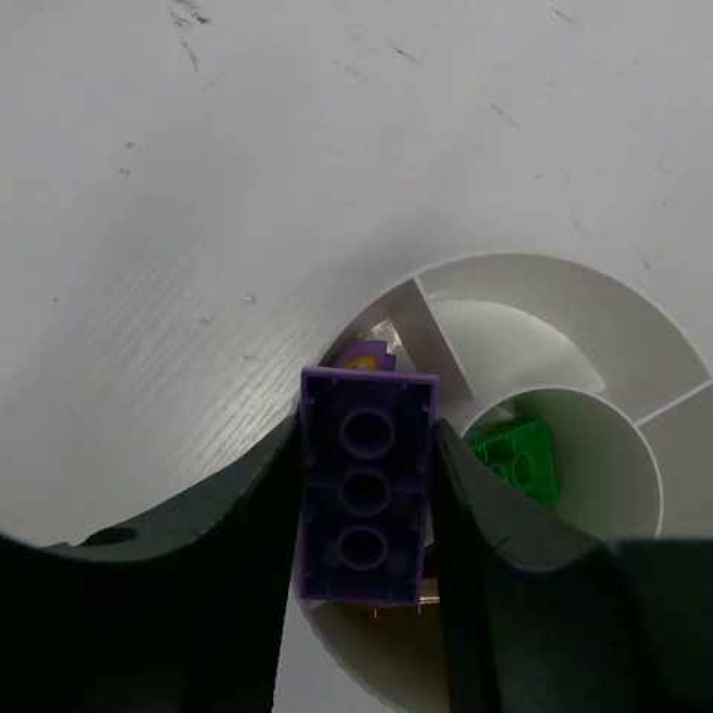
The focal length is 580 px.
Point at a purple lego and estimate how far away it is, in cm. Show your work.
Pixel: (367, 422)
Opposite edges: (355, 600), (370, 372)
Apparent size = √((370 - 355)² + (600 - 372)²) = 228 px
Actual size ≈ 5.5 cm
Distance = focal length × actual size / apparent size = 580 × 5.5 / 228 = 14.0 cm
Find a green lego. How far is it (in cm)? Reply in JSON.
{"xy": [513, 449], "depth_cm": 20.8}
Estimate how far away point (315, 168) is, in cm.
27.4
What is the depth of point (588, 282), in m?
0.198
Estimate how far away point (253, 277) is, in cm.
26.6
